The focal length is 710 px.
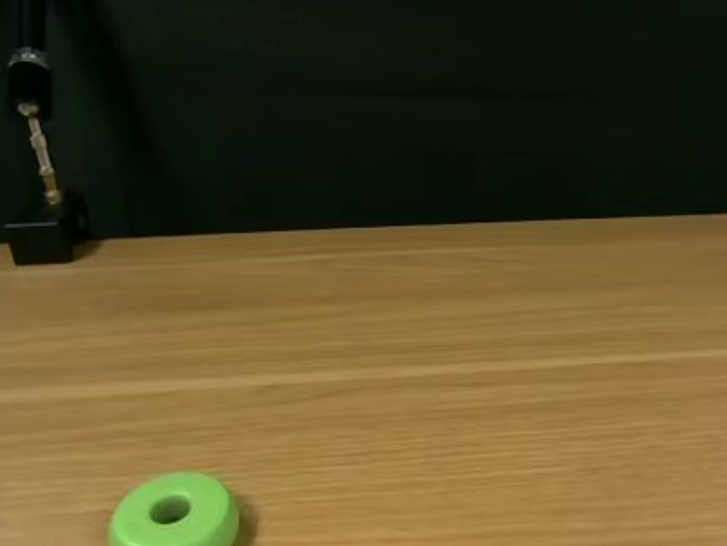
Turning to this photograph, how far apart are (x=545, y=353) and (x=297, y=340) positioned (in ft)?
0.515

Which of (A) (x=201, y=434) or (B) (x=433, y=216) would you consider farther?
(B) (x=433, y=216)

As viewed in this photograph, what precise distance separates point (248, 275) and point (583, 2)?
383 mm

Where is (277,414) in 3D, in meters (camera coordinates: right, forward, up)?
(-0.047, 0.383, -0.078)

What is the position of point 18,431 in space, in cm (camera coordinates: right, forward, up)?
(-18.6, 38.2, -8.6)

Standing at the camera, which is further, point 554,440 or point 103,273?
point 103,273

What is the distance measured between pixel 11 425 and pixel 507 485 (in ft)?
0.882

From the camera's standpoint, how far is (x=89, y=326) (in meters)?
0.484

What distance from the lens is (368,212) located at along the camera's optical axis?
72.1 centimetres

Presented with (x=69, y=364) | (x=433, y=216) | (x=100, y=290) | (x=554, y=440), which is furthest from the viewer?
(x=433, y=216)

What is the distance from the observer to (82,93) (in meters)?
0.689

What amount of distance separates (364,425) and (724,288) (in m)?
0.301

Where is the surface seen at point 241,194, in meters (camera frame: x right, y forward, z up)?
(-0.121, 0.719, 0.077)

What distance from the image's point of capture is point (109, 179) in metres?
0.721

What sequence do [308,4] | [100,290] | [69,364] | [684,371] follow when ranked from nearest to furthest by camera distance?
1. [684,371]
2. [69,364]
3. [100,290]
4. [308,4]

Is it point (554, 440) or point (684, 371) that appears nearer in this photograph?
point (554, 440)

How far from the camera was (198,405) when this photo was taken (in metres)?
0.394

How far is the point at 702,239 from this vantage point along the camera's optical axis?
0.577m

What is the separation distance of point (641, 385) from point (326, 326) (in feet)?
0.663

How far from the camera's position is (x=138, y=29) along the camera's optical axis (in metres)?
0.665

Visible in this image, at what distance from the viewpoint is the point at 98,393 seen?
1.347 feet

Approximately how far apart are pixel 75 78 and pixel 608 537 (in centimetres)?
61.7

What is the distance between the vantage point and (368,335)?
45.8cm
